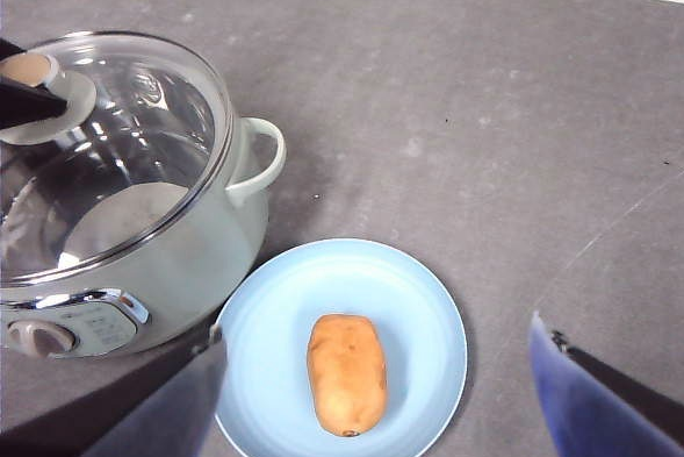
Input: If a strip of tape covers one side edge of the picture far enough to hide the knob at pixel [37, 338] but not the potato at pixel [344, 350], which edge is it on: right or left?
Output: left
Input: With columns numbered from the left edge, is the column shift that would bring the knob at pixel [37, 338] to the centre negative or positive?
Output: positive
